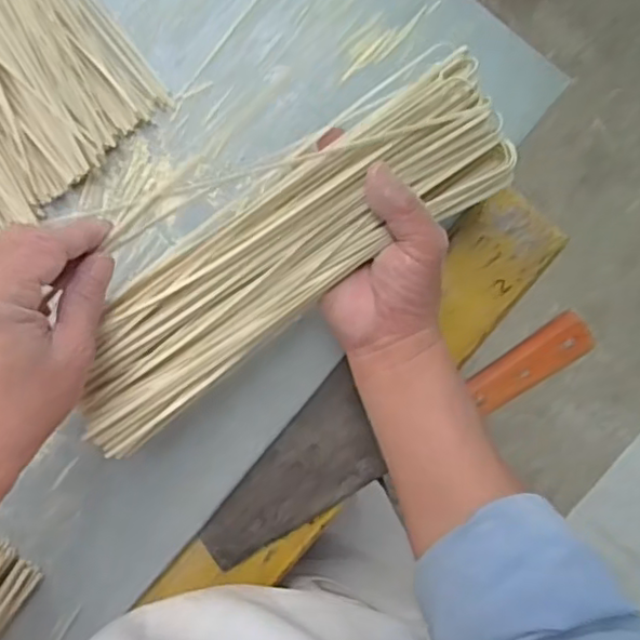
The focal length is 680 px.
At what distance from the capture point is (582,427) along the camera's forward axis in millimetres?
1362

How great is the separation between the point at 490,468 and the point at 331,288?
13.5 cm

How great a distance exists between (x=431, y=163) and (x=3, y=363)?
0.790 ft

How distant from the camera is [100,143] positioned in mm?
449

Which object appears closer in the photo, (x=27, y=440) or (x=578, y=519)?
(x=27, y=440)

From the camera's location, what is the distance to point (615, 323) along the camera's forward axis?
134.2 centimetres

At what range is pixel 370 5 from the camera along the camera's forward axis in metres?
0.45

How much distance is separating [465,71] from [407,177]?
6.2 cm

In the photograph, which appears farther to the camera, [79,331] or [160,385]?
[160,385]

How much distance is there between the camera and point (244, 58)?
45.7 cm

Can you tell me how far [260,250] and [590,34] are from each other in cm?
113.1

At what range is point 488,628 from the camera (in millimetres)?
335

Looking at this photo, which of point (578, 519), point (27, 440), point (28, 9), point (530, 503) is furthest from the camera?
point (578, 519)

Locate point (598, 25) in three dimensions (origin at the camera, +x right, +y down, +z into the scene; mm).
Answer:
(510, -540, 1243)

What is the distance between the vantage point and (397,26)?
453 millimetres

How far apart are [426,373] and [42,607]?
0.33 metres

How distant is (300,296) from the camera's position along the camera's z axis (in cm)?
38.8

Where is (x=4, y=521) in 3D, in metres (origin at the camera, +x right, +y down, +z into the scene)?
(-0.225, 0.144, 0.484)

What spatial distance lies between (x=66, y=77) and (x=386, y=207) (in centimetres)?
23.6

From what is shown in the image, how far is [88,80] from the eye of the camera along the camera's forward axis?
1.452ft

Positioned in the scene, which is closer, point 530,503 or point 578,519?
point 530,503

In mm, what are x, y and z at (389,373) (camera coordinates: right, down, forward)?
(40, 31, 390)

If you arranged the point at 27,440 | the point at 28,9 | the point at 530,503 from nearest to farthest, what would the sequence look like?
the point at 27,440 → the point at 530,503 → the point at 28,9
